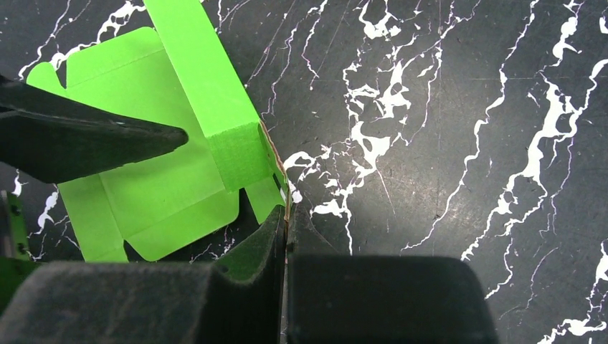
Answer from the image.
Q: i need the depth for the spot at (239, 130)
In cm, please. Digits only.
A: 12.5
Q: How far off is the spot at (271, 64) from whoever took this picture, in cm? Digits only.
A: 22.4
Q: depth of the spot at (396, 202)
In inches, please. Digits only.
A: 8.0
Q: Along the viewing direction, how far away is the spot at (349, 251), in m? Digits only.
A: 0.205
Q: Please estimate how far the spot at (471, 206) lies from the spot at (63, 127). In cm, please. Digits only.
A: 22.4
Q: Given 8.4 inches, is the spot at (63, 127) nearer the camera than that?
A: yep
